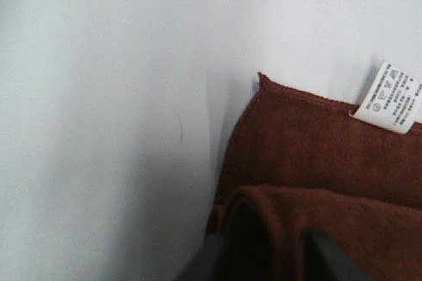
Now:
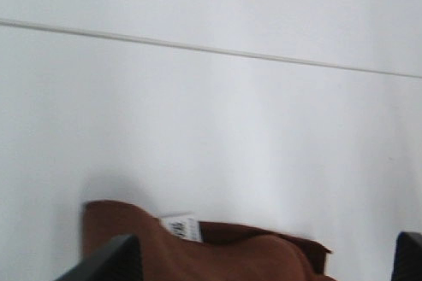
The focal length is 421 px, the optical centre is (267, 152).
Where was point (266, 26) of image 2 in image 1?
out of view
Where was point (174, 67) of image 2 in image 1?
out of view
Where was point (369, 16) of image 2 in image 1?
out of view
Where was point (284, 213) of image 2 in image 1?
out of view
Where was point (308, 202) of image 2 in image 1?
out of view
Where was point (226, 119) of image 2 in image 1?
out of view
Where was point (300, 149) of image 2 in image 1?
out of view
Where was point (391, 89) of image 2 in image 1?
out of view
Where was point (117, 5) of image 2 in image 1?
out of view
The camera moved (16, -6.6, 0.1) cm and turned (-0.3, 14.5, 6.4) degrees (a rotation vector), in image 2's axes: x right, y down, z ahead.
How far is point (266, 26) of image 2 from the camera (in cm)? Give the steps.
Match in image 1: out of view, so can't triangulate
Estimated depth: about 33.9 cm
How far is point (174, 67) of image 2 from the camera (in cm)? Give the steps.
Match in image 1: out of view, so can't triangulate
Estimated depth: about 28.9 cm
